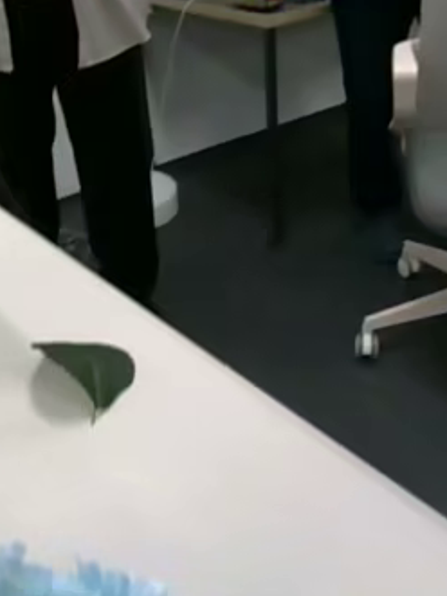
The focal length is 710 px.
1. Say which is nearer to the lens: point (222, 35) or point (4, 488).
point (4, 488)
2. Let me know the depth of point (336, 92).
about 318cm
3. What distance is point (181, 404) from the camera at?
about 56cm
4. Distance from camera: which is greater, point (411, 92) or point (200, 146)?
point (200, 146)
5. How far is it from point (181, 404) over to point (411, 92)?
about 108cm
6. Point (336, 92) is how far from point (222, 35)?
about 73cm
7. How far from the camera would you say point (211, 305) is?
about 200cm
